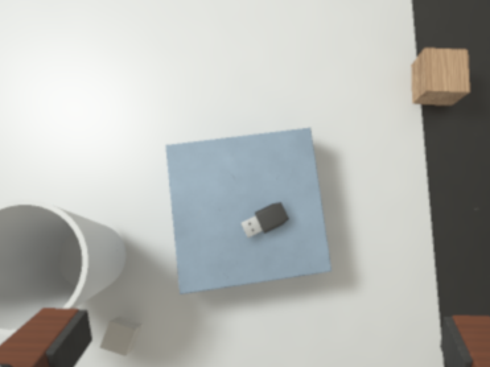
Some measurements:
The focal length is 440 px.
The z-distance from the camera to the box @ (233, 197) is 33.1 cm.
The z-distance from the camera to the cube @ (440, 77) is 33.2 cm.
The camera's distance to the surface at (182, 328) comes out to 36.0 cm.
